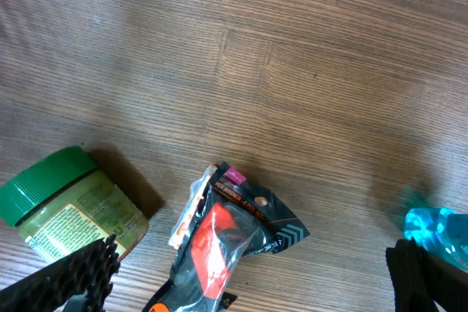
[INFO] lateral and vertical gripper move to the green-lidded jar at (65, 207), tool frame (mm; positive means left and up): 118, -35
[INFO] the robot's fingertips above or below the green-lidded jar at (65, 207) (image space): below
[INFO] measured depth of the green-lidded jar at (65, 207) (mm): 178
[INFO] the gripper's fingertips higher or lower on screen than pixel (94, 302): higher
